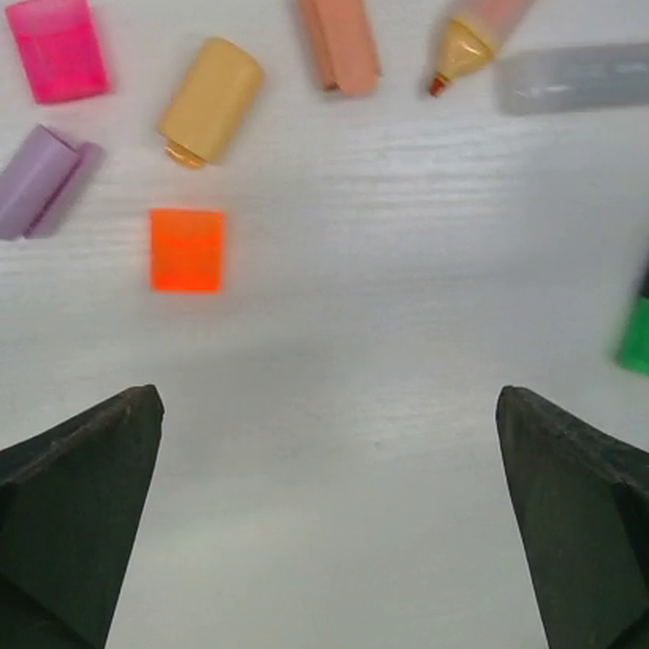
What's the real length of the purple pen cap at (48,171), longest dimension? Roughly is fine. 4 centimeters
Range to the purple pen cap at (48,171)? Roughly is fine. 21 centimeters
